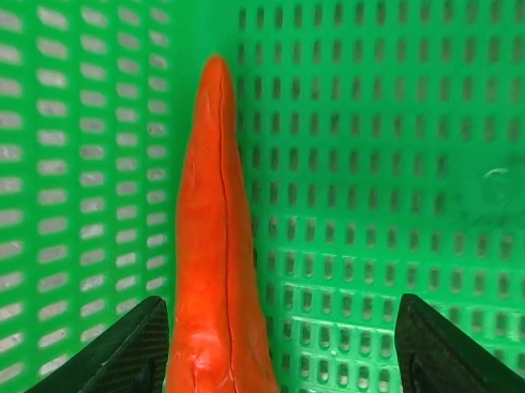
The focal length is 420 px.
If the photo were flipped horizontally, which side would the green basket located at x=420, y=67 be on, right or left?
Left
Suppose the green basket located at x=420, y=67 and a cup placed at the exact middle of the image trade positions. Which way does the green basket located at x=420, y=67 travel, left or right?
Left
